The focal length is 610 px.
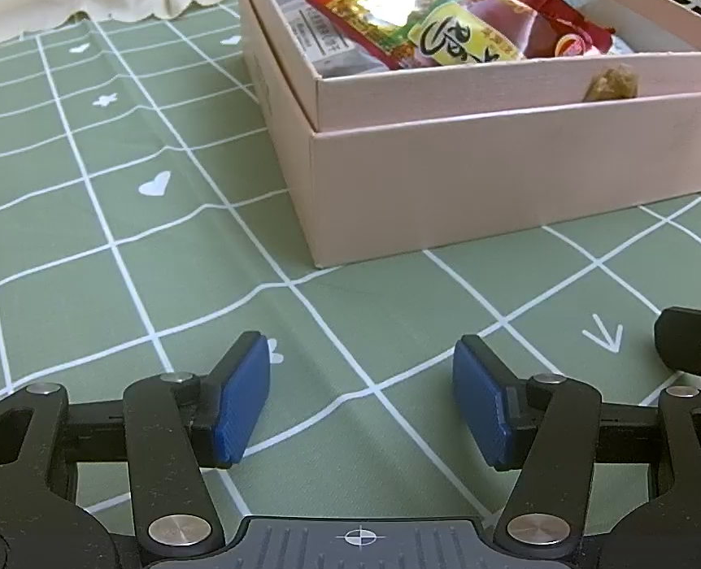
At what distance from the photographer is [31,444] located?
0.250ft

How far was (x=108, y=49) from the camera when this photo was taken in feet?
1.181

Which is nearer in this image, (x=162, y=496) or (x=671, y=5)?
(x=162, y=496)

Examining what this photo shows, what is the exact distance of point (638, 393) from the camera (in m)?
0.163

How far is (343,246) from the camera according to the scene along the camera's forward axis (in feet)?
0.660

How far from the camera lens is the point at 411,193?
19.4 cm

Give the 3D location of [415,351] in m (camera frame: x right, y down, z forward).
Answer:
(0.019, 0.020, 0.178)

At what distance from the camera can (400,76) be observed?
168 mm

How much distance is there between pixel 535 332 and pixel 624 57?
9.9 cm

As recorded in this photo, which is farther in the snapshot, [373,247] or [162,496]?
[373,247]

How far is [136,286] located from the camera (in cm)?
19.7

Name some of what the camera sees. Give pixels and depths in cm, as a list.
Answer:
- pink box (520, 158): 19.7 cm
- green tablecloth (32, 240): 21.4 cm

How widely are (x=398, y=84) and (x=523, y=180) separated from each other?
2.46 inches

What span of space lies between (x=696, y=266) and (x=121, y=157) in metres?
0.245

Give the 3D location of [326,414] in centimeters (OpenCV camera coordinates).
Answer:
(-0.6, 3.5, 16.1)

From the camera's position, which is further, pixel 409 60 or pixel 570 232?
pixel 409 60

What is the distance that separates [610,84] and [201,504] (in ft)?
0.610

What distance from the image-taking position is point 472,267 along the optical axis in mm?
205
